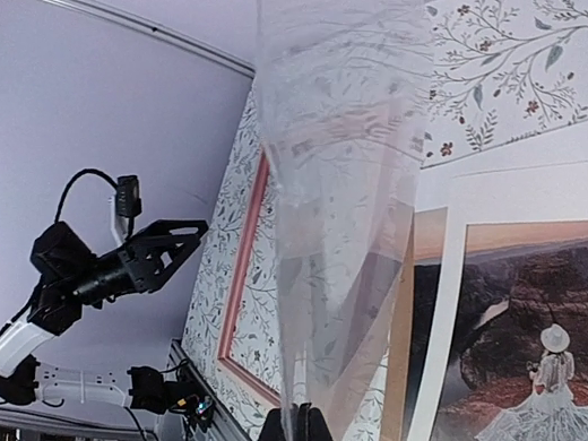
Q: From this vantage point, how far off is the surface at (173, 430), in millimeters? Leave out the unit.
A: 814
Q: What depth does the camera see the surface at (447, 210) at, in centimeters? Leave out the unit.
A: 37.2
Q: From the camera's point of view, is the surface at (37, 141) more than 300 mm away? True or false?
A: True.
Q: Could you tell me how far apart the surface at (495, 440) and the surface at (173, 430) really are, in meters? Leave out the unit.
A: 0.793
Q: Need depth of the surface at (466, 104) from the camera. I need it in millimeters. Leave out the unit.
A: 381
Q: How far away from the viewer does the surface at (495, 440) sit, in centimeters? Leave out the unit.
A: 25.9
